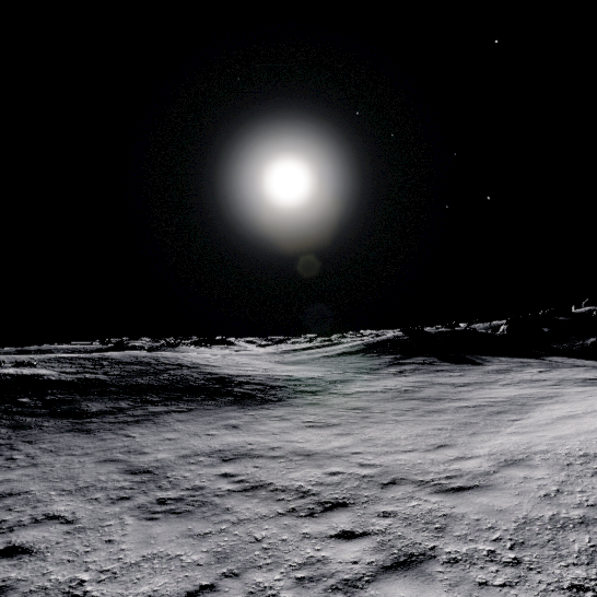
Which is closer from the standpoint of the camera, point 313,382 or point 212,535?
point 212,535

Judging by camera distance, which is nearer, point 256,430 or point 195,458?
point 195,458

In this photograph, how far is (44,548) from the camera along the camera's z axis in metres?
6.33

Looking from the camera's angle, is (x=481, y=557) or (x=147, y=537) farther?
(x=147, y=537)

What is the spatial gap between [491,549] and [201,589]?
4.00 m

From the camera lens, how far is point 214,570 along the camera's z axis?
17.2 ft

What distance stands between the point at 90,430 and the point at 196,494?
8.11m

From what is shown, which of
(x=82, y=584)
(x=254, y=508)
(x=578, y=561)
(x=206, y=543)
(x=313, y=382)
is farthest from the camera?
(x=313, y=382)

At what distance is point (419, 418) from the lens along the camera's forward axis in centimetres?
1251

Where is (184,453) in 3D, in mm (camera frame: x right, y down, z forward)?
(-3381, 4695, 10699)

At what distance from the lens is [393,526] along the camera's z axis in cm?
584

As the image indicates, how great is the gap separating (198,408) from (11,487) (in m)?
7.61

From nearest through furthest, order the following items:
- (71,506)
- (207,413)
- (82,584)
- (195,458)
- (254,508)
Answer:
1. (82,584)
2. (254,508)
3. (71,506)
4. (195,458)
5. (207,413)

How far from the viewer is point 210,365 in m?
27.3

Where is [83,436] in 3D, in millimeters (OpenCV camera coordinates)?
(-7665, 5050, 12995)

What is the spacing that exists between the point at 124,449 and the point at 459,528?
32.8ft

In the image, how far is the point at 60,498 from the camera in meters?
8.27

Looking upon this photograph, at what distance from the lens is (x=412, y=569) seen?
467 cm

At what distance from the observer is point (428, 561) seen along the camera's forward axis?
4773 mm

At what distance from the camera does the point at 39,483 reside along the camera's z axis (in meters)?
9.16

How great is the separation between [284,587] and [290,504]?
2376 mm

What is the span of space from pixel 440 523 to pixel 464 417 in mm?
7164

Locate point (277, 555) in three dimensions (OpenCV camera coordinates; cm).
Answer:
(-31, 396, 543)
